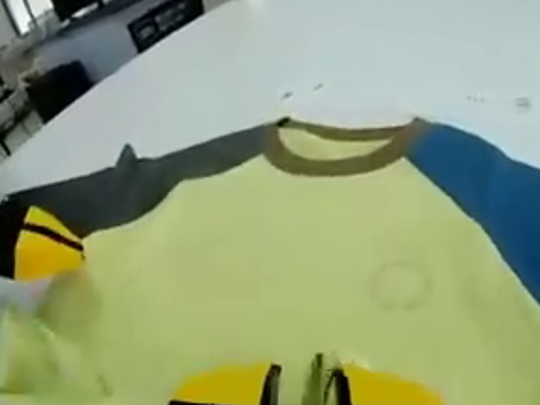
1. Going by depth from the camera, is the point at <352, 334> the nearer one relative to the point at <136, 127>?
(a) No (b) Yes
(b) Yes
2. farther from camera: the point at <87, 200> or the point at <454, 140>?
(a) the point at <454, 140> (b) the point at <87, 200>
(b) the point at <87, 200>
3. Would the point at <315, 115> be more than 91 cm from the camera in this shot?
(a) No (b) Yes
(a) No
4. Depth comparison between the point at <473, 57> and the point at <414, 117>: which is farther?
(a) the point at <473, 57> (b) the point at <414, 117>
(a) the point at <473, 57>
